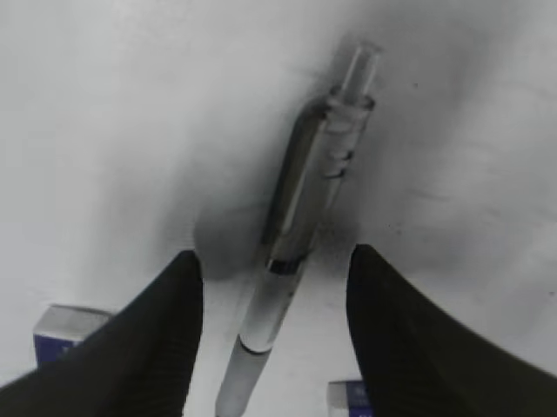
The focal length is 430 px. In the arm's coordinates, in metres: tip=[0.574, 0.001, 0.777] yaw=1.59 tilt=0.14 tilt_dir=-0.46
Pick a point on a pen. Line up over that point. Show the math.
Pen: pixel (300, 235)
Spot straight below the gripper: (276, 271)
Error right in the image ≈ 0.007 m
Error up in the image ≈ 0.013 m
Image right, in the arm's axes = (cos(yaw), sin(yaw)) = (cos(1.59), sin(1.59)) = (-0.019, 1.000)
Image up, in the arm's axes = (-sin(yaw), cos(yaw)) = (-1.000, -0.019)
Move = error right × image right + error up × image up = 0.007 × (-0.019, 1.000) + 0.013 × (-1.000, -0.019) = (-0.013, 0.007) m
Target = tip + move = (0.574, 0.001) + (-0.013, 0.007) = (0.561, 0.008) m
Length of the move = √((-0.013)² + 0.007²) = 0.015 m
Lined up already (within 0.02 m)? 0.015 < 0.02, so yes
